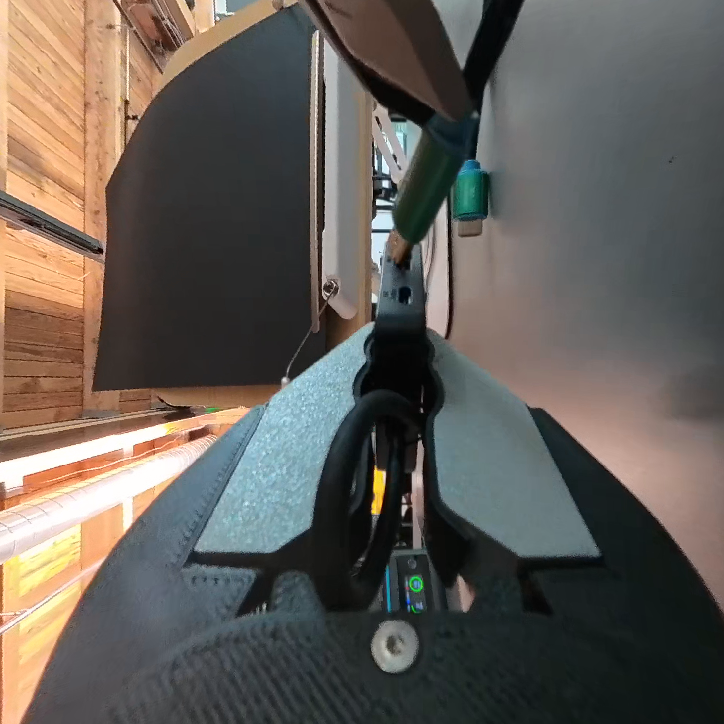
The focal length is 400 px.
Of point x=526, y=52 and point x=650, y=228, is the latter farther from the camera? Reply YES or NO.
=> NO.
Measured from the camera, is point x=340, y=190 farther than point x=694, y=543? Reply YES or NO.
=> YES.
How far back from the lens is point x=321, y=48? Tell me briefly.
=> I'd say 29.2 cm.
Let me know the depth of point x=114, y=406. Tell me briefly.
=> It's about 405.6 cm away.
Estimate how far point x=570, y=205 lies from point x=321, y=48 in the physical scene. Tell me briefly.
=> Just about 25.3 cm.
Work out how far point x=650, y=228 is from point x=526, y=52. Tell me briefly.
=> Around 12.6 cm, point to point.
distance camera point x=570, y=205
Tell me briefly.
=> Around 13.2 cm.
